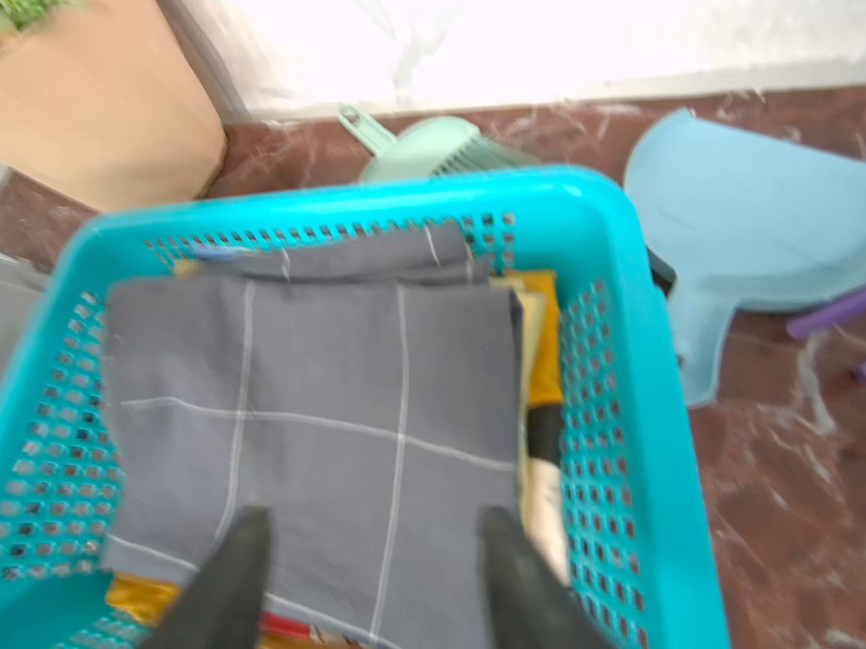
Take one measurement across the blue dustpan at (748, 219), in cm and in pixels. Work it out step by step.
Actual size ≈ 15.3 cm
Opposite edges: (672, 112), (812, 307)
Size in the image = √((812 - 672)² + (307 - 112)²) = 240 px
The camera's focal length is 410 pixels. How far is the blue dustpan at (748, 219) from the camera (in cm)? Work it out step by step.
Depth = focal length × actual size / size in the image = 410 × 15.3 / 240 = 26.1 cm
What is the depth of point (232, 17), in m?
0.401
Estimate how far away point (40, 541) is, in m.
0.253
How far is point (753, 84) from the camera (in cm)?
31.5
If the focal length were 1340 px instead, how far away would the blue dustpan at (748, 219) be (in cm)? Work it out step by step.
Depth = focal length × actual size / size in the image = 1340 × 15.3 / 240 = 85.4 cm
